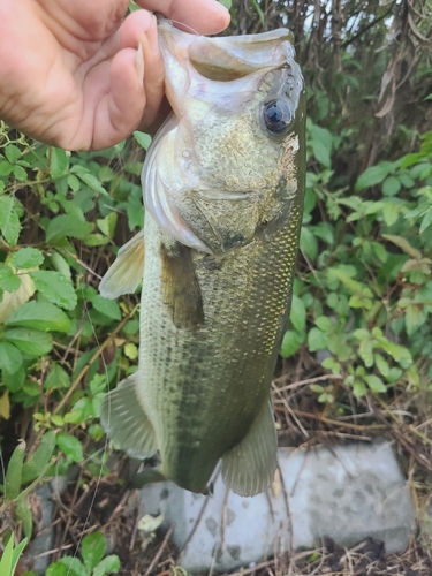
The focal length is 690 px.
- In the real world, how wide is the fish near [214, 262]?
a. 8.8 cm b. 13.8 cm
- a
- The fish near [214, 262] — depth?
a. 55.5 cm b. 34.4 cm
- b
